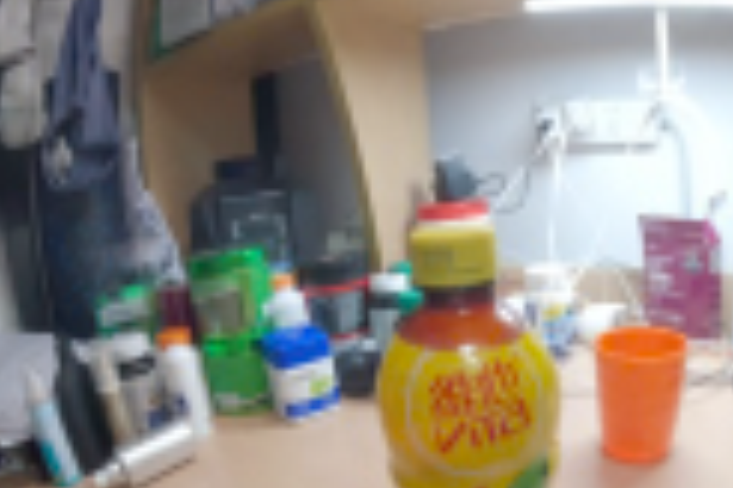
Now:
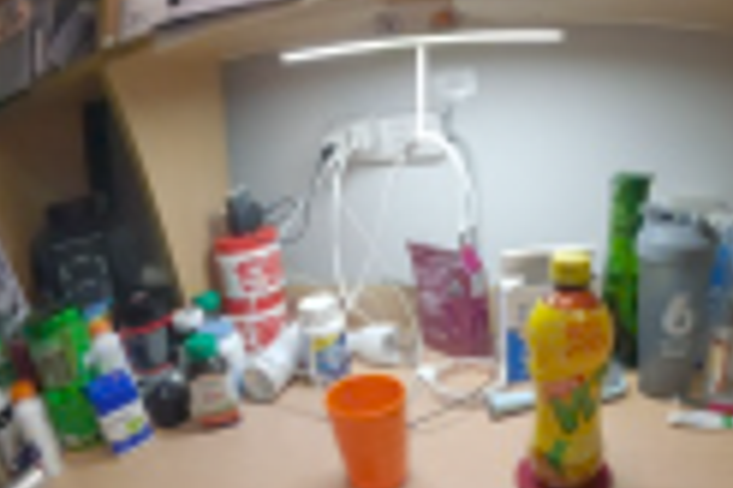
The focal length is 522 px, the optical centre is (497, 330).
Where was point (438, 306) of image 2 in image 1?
[670, 285]
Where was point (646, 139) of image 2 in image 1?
out of view
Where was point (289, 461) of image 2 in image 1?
hidden
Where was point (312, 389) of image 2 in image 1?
hidden
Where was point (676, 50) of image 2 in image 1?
out of view
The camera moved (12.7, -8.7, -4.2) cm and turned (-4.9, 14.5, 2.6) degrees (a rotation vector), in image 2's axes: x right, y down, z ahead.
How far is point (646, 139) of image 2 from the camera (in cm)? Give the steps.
Match in image 1: out of view, so can't triangulate
Estimated depth ≈ 76.1 cm
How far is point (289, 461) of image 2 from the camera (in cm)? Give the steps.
Match in image 1: hidden, so can't triangulate
Estimated depth ≈ 50.4 cm
